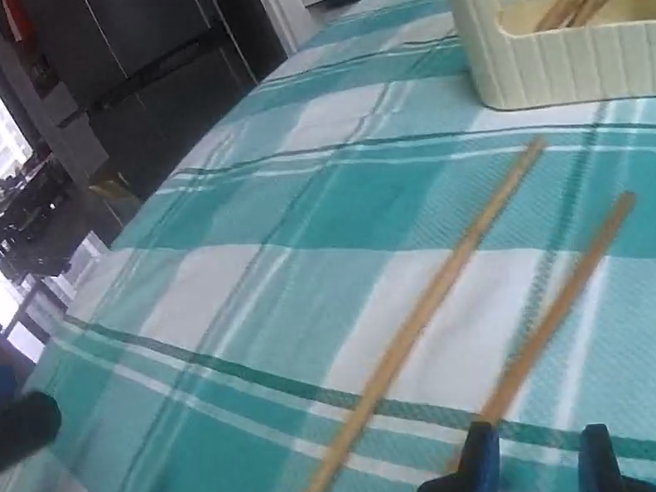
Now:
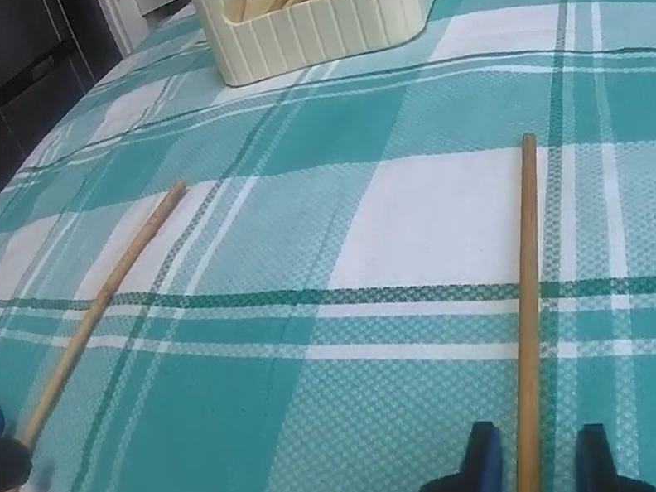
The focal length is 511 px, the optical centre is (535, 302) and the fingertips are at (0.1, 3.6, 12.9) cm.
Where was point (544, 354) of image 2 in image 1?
out of view
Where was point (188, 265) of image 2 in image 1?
[545, 380]
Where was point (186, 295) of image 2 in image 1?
[557, 429]
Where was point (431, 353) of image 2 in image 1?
out of view
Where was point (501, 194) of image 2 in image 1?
out of view
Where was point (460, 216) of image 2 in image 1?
out of view
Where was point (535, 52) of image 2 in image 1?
out of view
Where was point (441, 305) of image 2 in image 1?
out of view
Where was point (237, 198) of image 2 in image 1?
[590, 285]
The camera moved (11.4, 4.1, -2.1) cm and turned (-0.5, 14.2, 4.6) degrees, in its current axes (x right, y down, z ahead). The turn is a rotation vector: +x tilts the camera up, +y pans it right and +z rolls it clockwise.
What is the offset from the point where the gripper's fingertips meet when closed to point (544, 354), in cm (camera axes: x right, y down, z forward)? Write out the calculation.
Match in image 1: out of view, so can't triangulate
Estimated depth ≈ 14.5 cm
Right of the camera = (x - centre x) · depth / focal length = (544 - 535) · 14.5 / 511 = 0.3 cm
Down from the camera = (y - centre y) · depth / focal length = (354 - 302) · 14.5 / 511 = 1.5 cm
Offset = (right, down, depth) - fingertips = (0.3, 1.5, 14.5) - (0.1, 3.6, 12.9) = (0.2, -2.1, 1.6) cm
Between the fingers? no
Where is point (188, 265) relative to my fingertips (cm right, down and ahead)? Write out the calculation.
Match in image 1: (545, 380)
Lens distortion: too large to triangulate
Estimated depth ≈ 18.3 cm
Right of the camera ≈ -15.0 cm
Down from the camera ≈ -1.6 cm
Offset = (right, down, depth) - fingertips = (-15.0, -1.6, 18.3) - (0.1, 3.6, 12.9) = (-15.1, -5.2, 5.4) cm
Between the fingers? no
